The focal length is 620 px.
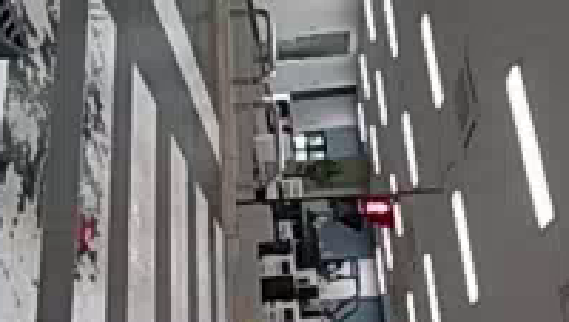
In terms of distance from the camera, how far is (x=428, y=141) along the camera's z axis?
6638 millimetres

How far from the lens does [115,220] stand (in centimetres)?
318.6

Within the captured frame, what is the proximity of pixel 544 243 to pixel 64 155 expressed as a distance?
3198 millimetres

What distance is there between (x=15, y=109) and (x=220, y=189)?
433.7 cm

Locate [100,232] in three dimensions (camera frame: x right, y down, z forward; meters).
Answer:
(-0.893, 0.347, 2.939)

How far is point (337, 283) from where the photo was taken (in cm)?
693.7

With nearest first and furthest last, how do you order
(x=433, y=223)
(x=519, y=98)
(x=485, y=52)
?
(x=519, y=98)
(x=485, y=52)
(x=433, y=223)

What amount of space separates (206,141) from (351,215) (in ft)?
6.607

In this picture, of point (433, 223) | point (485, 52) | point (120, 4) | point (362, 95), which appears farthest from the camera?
point (362, 95)

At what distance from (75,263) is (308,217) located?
15.421 ft

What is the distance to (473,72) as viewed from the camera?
5.481 meters

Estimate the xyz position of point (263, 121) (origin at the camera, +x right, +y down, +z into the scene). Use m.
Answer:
(-0.257, -0.442, 7.183)

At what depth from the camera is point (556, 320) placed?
4.055 meters

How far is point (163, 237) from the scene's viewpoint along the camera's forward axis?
4105 mm

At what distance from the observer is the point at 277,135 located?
7101 mm

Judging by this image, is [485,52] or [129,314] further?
[485,52]

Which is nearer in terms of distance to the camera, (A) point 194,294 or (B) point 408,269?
(A) point 194,294

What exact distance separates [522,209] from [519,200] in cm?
9.4

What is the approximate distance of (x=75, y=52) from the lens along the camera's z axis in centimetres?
291.1

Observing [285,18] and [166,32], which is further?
[285,18]

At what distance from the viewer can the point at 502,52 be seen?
4.875m

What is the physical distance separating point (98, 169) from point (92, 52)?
1.987ft

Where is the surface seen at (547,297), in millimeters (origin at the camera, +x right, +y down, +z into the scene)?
(1768, 927, 4177)
